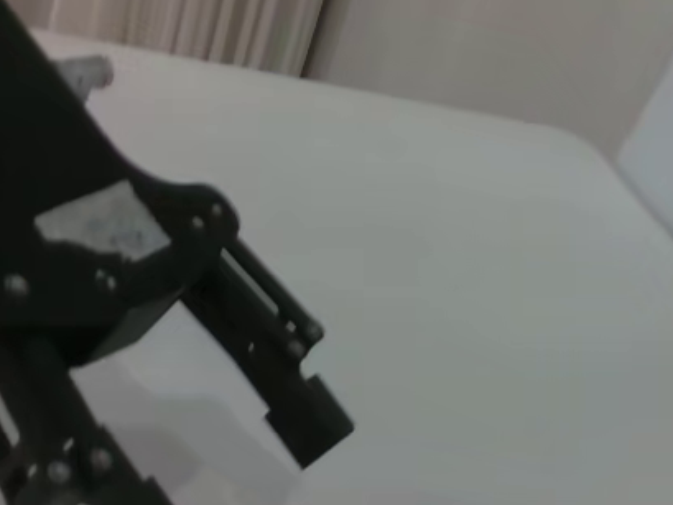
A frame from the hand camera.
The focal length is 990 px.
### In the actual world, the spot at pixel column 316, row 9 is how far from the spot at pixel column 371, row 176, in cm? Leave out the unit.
178.3

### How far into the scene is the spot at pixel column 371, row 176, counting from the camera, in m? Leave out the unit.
0.561

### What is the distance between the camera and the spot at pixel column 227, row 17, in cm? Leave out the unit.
214.1

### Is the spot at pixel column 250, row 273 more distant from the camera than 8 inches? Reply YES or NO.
YES

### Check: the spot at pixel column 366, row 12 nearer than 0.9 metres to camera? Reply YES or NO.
NO

